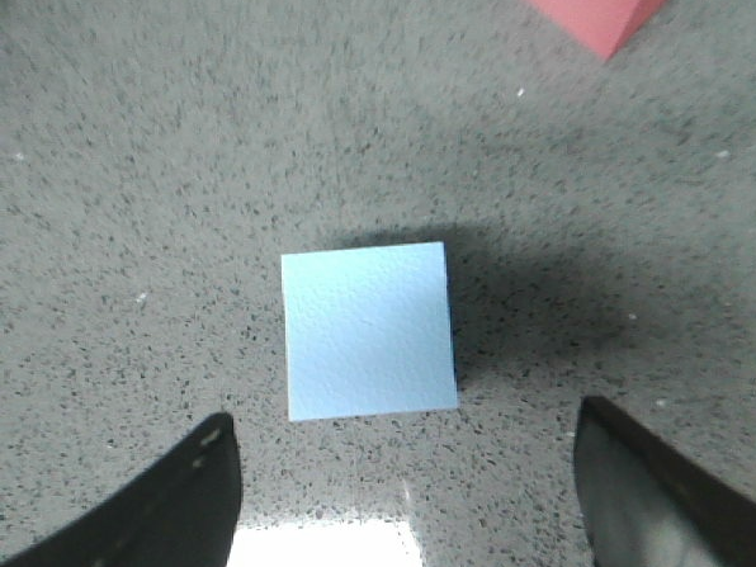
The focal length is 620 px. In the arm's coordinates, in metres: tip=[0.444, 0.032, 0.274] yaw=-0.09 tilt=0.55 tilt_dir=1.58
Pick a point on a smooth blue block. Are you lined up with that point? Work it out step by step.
Smooth blue block: at (368, 321)
Where the gripper would land: (440, 422)
Error right in the image ≈ -0.024 m
Error up in the image ≈ 0.038 m
Image right, in the arm's axes = (cos(yaw), sin(yaw)) = (cos(-0.09), sin(-0.09)) = (0.996, -0.090)
Image up, in the arm's axes = (-sin(yaw), cos(yaw)) = (0.090, 0.996)
Move = error right × image right + error up × image up = -0.024 × (0.996, -0.090) + 0.038 × (0.090, 0.996) = (-0.020, 0.040) m
New position = tip + move = (0.444, 0.032) + (-0.020, 0.040) = (0.424, 0.072) m
Distance to move = √((-0.020)² + 0.040²) = 0.045 m
Lined up (within 0.02 m)? 0.045 ≥ 0.02, so no
